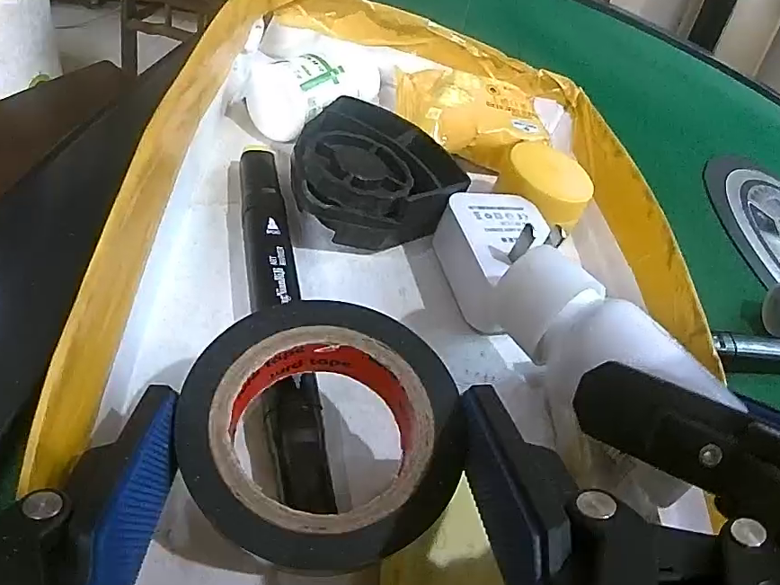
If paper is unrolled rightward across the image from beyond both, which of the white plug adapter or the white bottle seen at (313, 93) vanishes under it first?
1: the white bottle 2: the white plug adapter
1: the white bottle

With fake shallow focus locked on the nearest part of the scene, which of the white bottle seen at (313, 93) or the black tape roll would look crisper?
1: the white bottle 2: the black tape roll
2: the black tape roll

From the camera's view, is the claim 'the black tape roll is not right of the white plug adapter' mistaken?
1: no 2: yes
1: no

